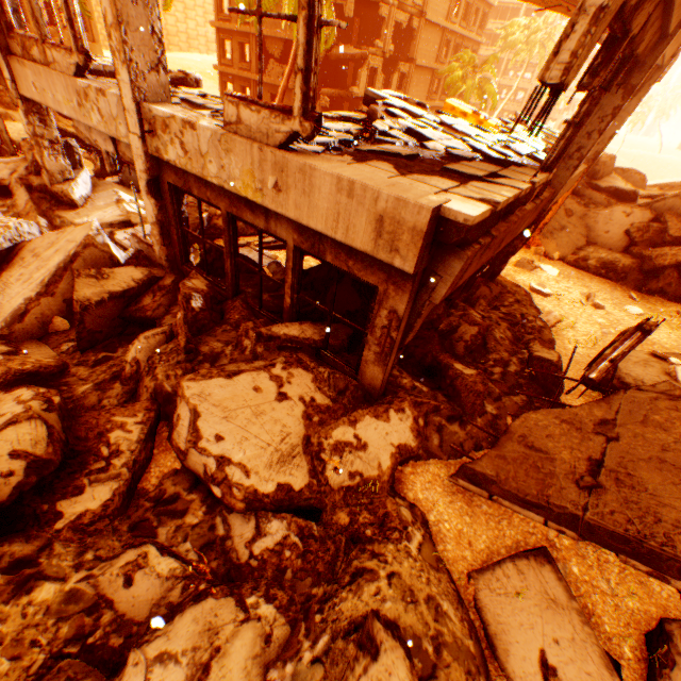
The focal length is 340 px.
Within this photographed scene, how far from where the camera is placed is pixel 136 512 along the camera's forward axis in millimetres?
3676

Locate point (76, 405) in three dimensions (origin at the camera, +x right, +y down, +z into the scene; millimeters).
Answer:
(-3379, 836, 4352)

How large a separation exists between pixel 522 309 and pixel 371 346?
498 centimetres

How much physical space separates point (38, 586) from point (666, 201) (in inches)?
652

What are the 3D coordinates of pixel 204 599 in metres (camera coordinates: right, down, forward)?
(-1.18, 2.25, 2.96)

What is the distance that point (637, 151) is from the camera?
51.0m

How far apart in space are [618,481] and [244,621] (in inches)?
147

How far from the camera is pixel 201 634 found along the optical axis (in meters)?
2.69

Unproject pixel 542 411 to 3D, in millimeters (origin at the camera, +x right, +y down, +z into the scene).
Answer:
(2632, 924, 4445)

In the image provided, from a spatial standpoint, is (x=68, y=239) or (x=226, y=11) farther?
(x=226, y=11)

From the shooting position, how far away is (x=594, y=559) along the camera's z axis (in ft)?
12.9

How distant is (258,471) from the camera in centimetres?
371

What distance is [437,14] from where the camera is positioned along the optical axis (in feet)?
102

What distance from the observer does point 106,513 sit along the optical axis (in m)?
3.40

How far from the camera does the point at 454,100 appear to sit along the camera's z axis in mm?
12070

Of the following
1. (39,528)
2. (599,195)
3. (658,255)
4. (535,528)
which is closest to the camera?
(39,528)

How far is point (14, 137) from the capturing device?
1384cm

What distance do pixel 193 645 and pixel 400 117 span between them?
903 centimetres

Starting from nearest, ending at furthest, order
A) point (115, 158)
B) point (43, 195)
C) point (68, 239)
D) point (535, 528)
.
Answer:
point (535, 528)
point (68, 239)
point (115, 158)
point (43, 195)

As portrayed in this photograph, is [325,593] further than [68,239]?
No

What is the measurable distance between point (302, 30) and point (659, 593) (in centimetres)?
690

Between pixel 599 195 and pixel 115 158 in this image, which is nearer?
pixel 115 158

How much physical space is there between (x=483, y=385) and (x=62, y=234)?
7740 mm
